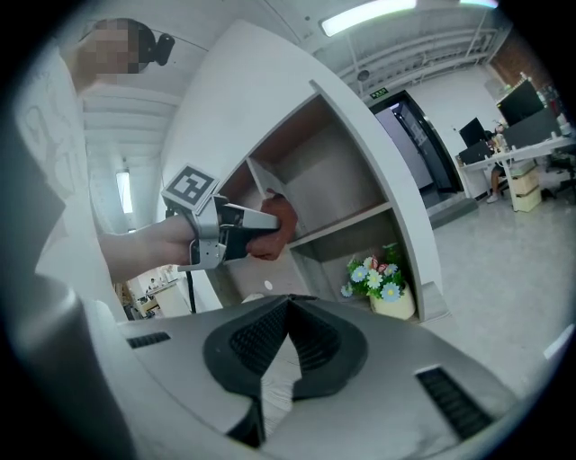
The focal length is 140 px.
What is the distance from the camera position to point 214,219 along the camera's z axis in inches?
6.74

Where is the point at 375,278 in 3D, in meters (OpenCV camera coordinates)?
(0.168, 0.100, 0.225)

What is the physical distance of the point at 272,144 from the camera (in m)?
0.344

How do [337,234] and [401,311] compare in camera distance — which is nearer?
[401,311]

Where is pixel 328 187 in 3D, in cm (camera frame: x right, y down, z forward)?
(12.1, -11.8, 38.4)

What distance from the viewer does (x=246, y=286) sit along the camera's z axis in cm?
71.9

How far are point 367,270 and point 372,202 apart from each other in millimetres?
186

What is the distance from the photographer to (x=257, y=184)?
0.356 m

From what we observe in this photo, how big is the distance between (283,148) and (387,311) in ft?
1.728

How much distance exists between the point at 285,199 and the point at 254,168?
0.159m

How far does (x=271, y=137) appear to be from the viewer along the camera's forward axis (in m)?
0.317

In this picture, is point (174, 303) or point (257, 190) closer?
point (257, 190)

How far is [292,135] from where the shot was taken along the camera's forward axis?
0.336 m

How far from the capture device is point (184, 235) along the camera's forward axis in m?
0.165

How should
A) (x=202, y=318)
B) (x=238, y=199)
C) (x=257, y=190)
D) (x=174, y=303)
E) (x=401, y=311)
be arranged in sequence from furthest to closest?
(x=174, y=303)
(x=238, y=199)
(x=257, y=190)
(x=401, y=311)
(x=202, y=318)

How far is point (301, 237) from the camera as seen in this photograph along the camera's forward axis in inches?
14.33

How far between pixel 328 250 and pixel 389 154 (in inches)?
12.99

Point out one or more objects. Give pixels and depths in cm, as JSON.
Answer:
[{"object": "flower pot", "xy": [382, 287], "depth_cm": 22.9}, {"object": "cloth", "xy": [285, 221], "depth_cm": 26.1}]
